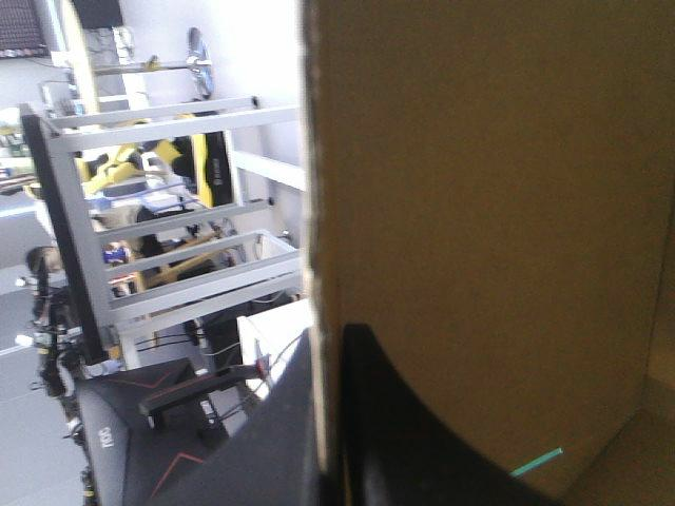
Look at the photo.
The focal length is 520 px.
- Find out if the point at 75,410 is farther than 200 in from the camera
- Nope
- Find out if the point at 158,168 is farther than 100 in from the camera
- Yep
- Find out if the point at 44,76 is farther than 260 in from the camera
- Nope
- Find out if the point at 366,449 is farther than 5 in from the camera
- Nope
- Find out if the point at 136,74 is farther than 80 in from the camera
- Yep
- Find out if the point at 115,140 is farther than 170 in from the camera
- Nope
